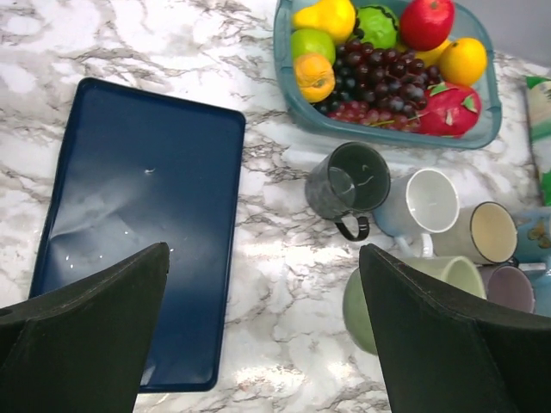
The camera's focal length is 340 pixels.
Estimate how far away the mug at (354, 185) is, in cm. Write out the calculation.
Actual span ≈ 11.1 cm
Endpoints: (327, 218), (380, 155)
Span in pixels = √((380 - 327)² + (218 - 155)²) = 82 px
Depth = focal length · actual span / span in pixels = 340 · 11.1 / 82 = 46.0 cm
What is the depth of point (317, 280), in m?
0.47
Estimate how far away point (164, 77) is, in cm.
45.8
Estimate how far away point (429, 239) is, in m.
0.45
